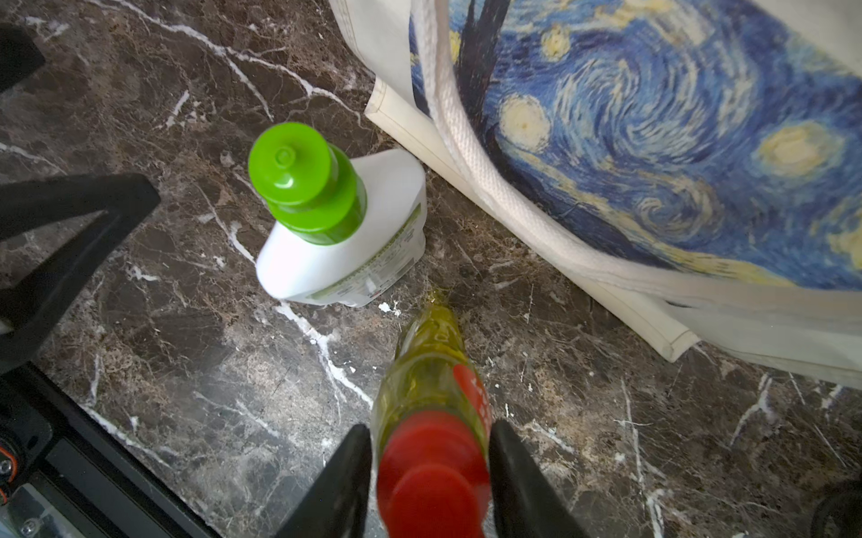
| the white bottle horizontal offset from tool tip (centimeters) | 4.3 left |
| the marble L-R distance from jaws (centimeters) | 18.0 left |
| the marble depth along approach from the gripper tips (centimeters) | 13.0 |
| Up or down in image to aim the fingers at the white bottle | up |
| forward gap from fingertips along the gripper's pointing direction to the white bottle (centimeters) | 4.8 |
